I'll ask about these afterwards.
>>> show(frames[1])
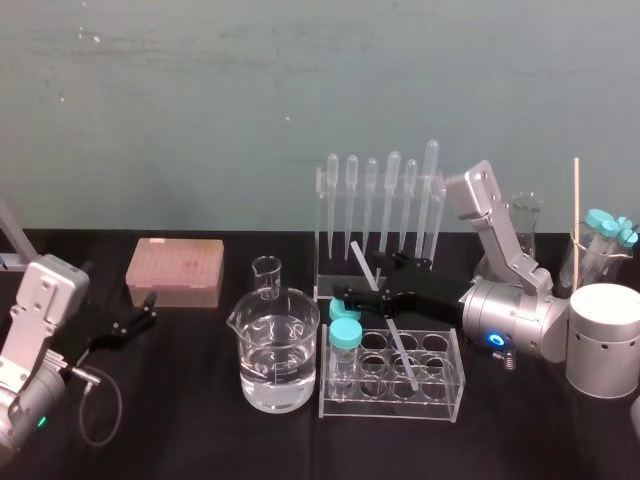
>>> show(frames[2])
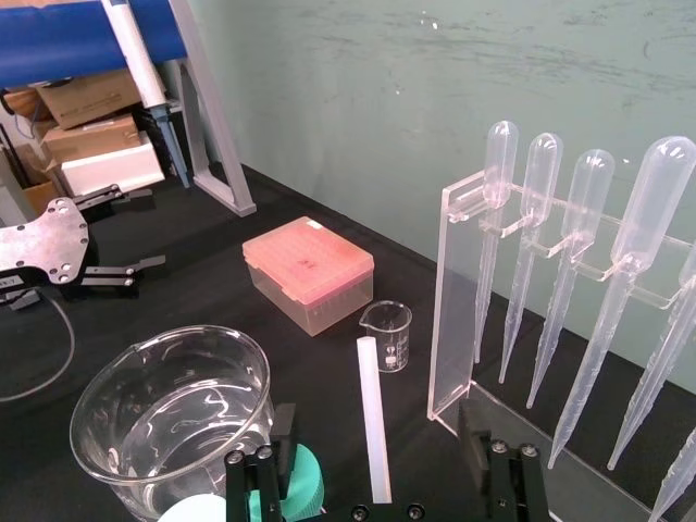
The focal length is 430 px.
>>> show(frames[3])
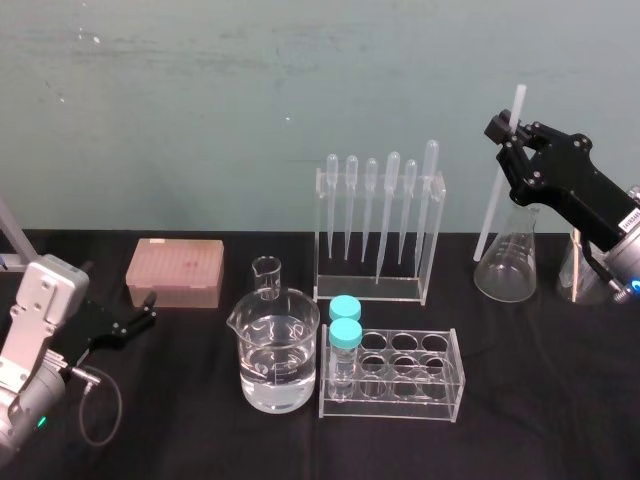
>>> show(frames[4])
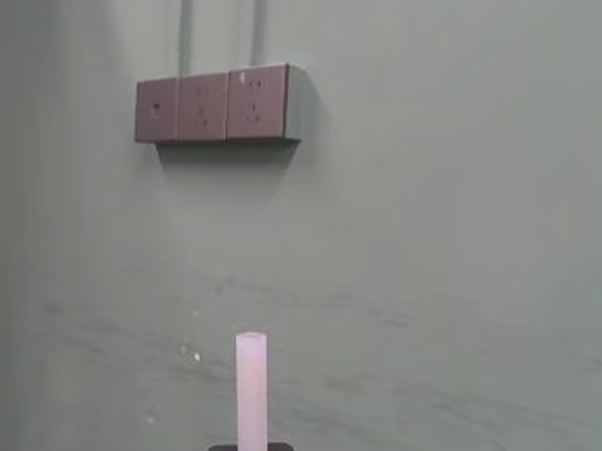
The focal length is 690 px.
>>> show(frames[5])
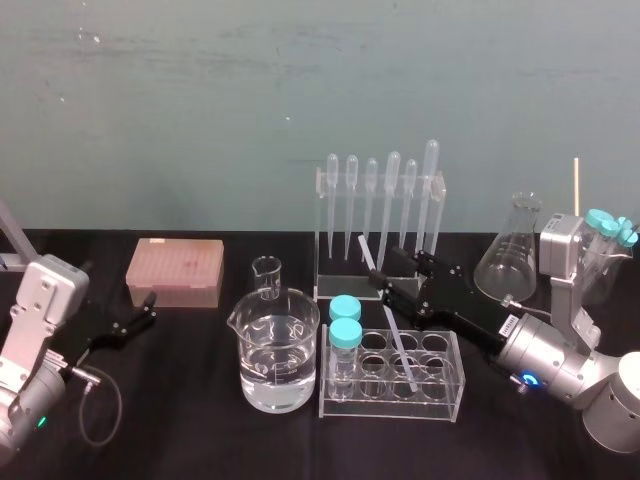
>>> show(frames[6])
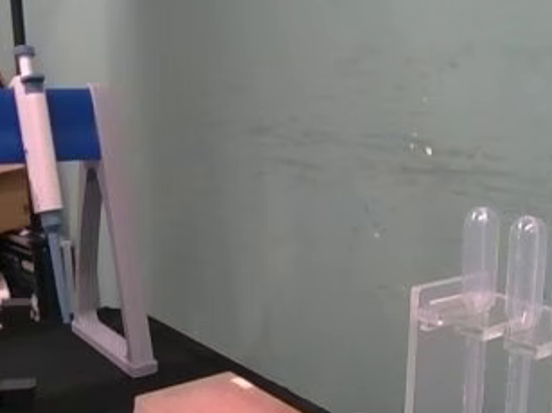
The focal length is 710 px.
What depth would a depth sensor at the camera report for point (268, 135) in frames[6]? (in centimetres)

107.9 centimeters

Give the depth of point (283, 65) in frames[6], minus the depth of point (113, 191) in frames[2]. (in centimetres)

66.4 centimeters

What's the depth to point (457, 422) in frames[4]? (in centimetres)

71.0 centimeters

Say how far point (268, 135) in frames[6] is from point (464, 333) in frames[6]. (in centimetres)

81.9 centimeters

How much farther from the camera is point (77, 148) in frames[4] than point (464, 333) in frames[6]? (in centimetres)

80.4 centimeters

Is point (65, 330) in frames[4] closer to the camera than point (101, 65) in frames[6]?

Yes

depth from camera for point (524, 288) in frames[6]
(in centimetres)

26.2 centimeters

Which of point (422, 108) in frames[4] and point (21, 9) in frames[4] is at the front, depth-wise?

Point (422, 108) in frames[4]

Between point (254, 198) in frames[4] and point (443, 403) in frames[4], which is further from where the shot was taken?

Point (254, 198) in frames[4]

